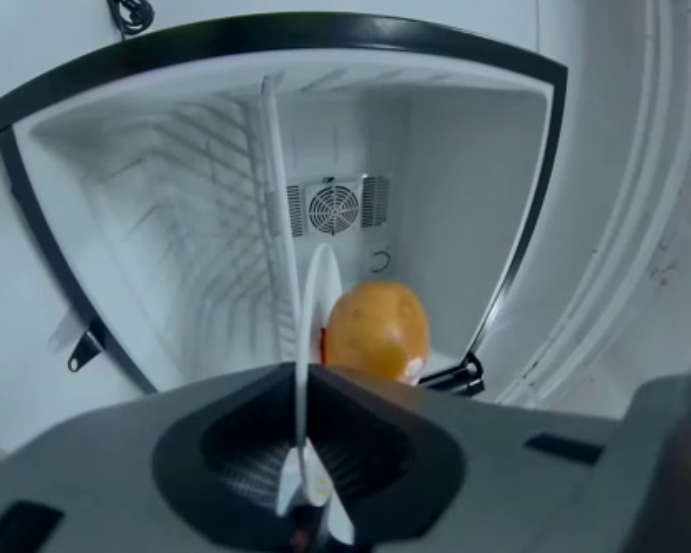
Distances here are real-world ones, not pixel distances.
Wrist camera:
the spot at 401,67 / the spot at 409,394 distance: 175 mm.
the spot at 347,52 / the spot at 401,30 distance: 37 mm.
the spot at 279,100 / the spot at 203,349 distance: 391 mm.
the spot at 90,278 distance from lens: 140 mm.
